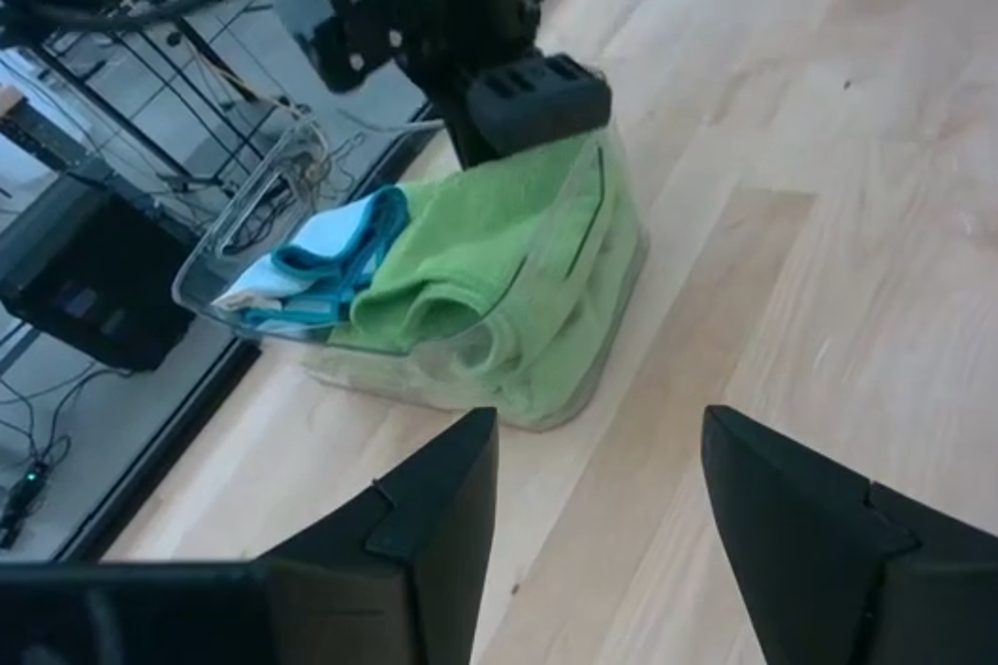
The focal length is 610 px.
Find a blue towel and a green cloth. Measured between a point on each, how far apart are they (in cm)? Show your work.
Blue towel: at (298, 287), depth: about 34.4 cm
Green cloth: at (494, 296), depth: about 24.8 cm
Difference in the image plane: about 12.0 cm
Depth difference = 34.4 - 24.8 = 9.6 cm
Total distance = sqrt(difference in the image plane^2 + depth difference^2) = sqrt(12.0^2 + 9.6^2) = 15.4 cm
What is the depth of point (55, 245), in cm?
206.8
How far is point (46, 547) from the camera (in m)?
1.997
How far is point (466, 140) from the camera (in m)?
0.319
